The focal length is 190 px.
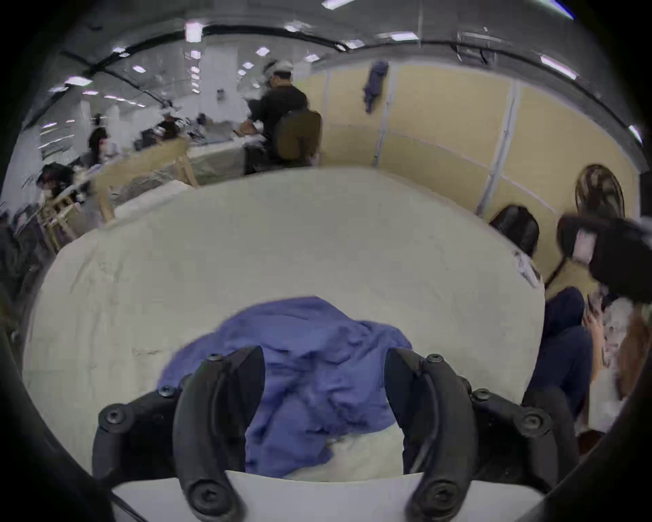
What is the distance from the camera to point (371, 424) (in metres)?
0.175

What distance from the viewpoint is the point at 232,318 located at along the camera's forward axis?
0.274 metres

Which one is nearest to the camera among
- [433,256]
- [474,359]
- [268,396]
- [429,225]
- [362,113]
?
[268,396]

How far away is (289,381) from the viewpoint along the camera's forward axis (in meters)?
0.191

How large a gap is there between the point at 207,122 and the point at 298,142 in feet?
16.326

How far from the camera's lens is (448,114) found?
2.914 feet

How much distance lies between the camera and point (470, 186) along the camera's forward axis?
3.196ft

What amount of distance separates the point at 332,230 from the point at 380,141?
1430 millimetres

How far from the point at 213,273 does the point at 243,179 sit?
62.7cm

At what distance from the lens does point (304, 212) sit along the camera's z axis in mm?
578

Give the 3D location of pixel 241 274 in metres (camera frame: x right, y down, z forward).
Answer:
(-0.170, 0.026, 0.363)

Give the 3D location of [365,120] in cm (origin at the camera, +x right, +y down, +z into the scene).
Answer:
(37.3, -133.5, 148.7)

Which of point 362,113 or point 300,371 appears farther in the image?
point 362,113

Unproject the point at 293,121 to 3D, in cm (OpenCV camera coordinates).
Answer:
(-21.7, -93.0, 104.9)

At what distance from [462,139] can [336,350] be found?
1.441m

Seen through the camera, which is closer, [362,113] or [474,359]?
[474,359]

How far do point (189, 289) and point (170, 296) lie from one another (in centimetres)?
4.4

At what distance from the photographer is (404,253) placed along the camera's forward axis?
468 mm

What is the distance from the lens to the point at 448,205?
0.826 m

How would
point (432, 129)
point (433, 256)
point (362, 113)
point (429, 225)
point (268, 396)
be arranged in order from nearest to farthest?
point (268, 396)
point (433, 256)
point (429, 225)
point (432, 129)
point (362, 113)

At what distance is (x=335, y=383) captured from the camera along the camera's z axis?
0.590 ft

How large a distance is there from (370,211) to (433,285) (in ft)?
1.139

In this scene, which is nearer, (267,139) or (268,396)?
(268,396)
